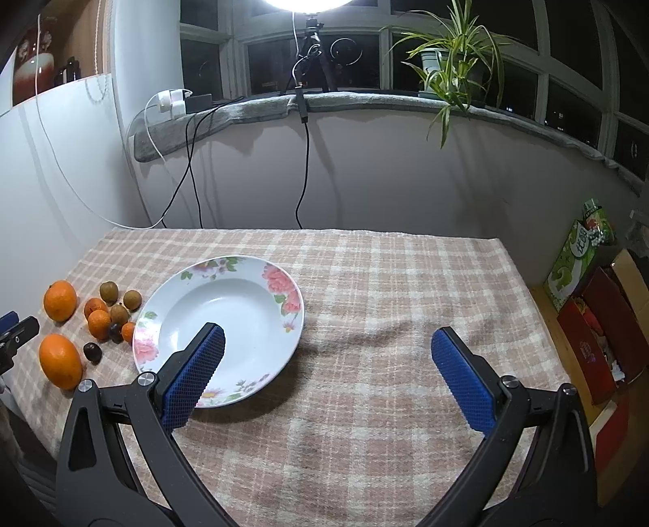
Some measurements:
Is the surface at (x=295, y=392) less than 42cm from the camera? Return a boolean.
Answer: True
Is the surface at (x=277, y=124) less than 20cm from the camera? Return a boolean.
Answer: False
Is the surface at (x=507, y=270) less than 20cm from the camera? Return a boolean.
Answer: False
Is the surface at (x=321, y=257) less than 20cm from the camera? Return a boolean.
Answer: False
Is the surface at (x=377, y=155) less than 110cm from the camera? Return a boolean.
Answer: True
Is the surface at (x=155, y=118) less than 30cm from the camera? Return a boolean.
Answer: False
